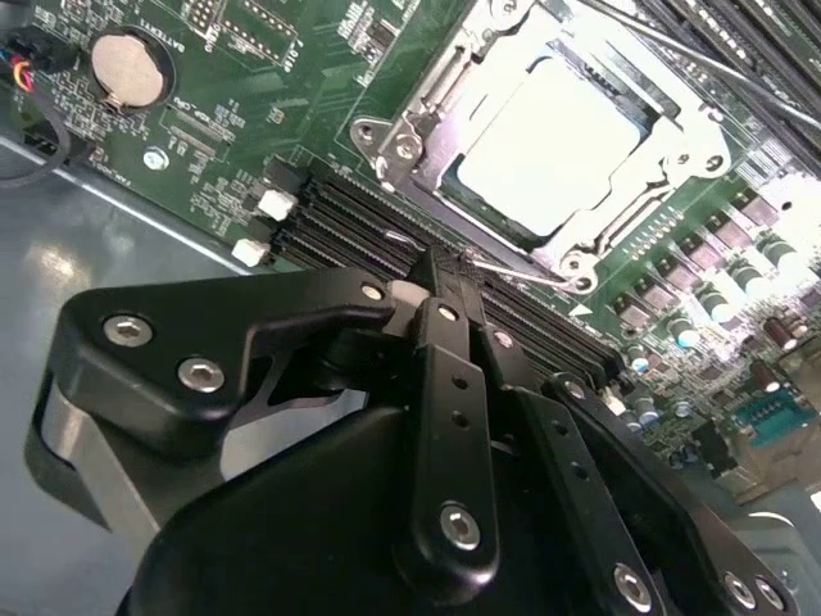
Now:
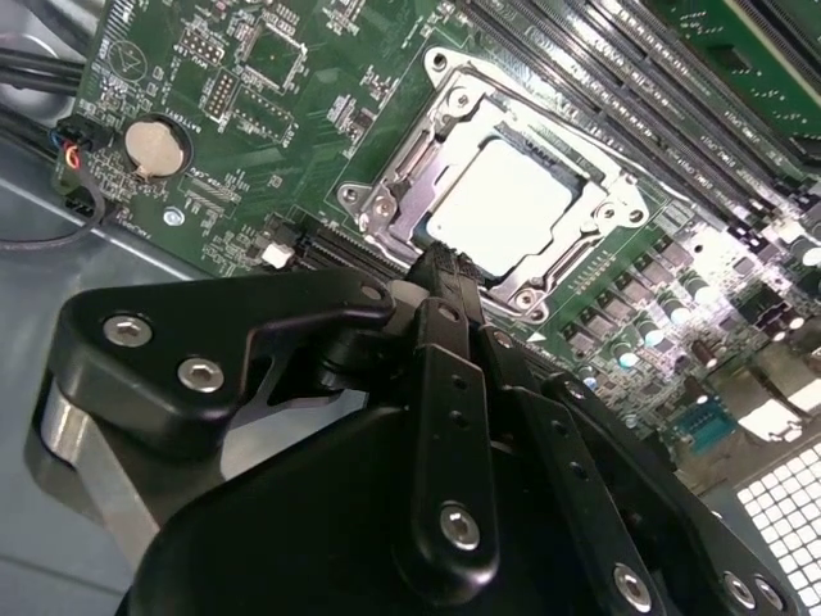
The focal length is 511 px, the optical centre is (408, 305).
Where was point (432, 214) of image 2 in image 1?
[465, 157]
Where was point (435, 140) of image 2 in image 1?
[472, 61]
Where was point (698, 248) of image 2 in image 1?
[786, 205]
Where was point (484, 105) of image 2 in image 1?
[535, 14]
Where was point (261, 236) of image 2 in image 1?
[259, 184]
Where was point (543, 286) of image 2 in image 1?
[594, 249]
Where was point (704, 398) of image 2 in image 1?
[776, 385]
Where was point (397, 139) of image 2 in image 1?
[424, 60]
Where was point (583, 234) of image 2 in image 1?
[648, 185]
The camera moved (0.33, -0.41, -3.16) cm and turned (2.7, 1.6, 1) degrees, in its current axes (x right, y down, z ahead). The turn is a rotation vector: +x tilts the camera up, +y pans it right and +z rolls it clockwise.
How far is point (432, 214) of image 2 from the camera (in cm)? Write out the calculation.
Match in image 1: (465, 157)
Lens distortion: small
Corrected for the turn = (465, 157) rotated by (-2.7, -1.6, -1) degrees = (448, 182)
Disparity in y = 182 - 214 = -32 px
Pixels from centre = 182 - 305 = -123 px
Depth = (focal length * move down - pixels from centre * move ahead) / disparity = (511 * (-0.41) - (-123) * (-3.16)) / (-32) = (-209.51 - 388.68) / (-32) = -598.19 / (-32) = 18.7 cm
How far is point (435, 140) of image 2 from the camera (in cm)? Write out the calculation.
Match in image 1: (472, 61)
Lens distortion: small
Corrected for the turn = (472, 61) rotated by (-2.7, -1.6, -1) degrees = (452, 90)
Disparity in y = 90 - 140 = -50 px
Pixels from centre = 90 - 305 = -215 px
Depth = (focal length * move down - pixels from centre * move ahead) / disparity = (511 * (-0.41) - (-215) * (-3.16)) / (-50) = (-209.51 - 679.4) / (-50) = -888.91 / (-50) = 17.8 cm
